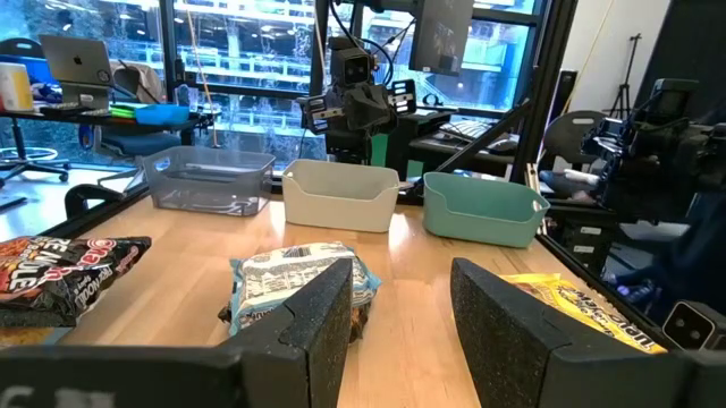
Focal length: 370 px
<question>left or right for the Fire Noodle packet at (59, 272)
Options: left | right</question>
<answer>left</answer>
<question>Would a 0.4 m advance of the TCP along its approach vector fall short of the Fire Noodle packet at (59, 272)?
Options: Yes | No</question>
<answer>No</answer>
